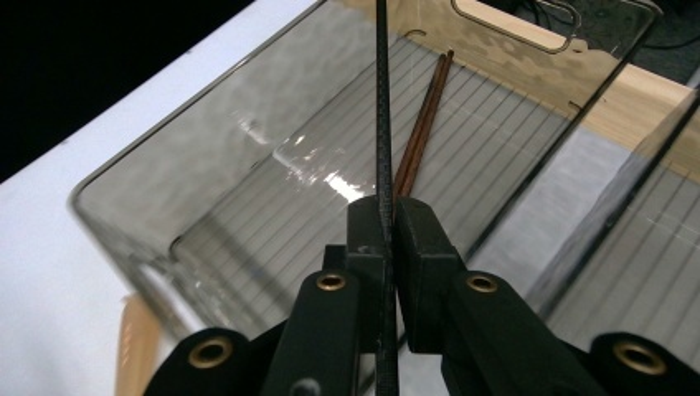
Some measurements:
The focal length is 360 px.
<question>How far away does the spot at pixel (501, 213) sit from the point where this was shot?</question>
<answer>About 21.5 cm</answer>
<question>The spot at pixel (583, 20) and the spot at pixel (35, 17): which of them is farther from the lens?</question>
<answer>The spot at pixel (35, 17)</answer>
<question>Determine whether the spot at pixel (524, 279) or the spot at pixel (449, 83) is closer to the camera.</question>
<answer>The spot at pixel (524, 279)</answer>
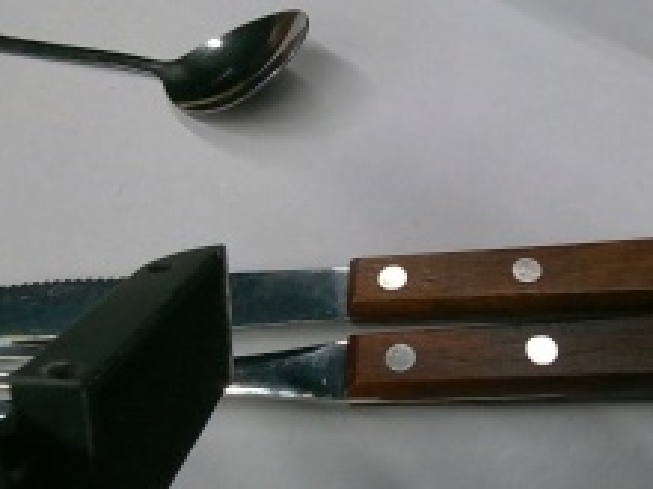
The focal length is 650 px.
<question>How far away does the spot at pixel (173, 173) sit from the point where this was shot?</question>
<answer>About 17.2 cm</answer>
<question>The spot at pixel (586, 205) and the spot at pixel (506, 383): which of them is farther from the lens?</question>
<answer>The spot at pixel (586, 205)</answer>
<question>Determine whether the spot at pixel (250, 472) or the spot at pixel (126, 484) is closer to the camera.</question>
<answer>The spot at pixel (126, 484)</answer>
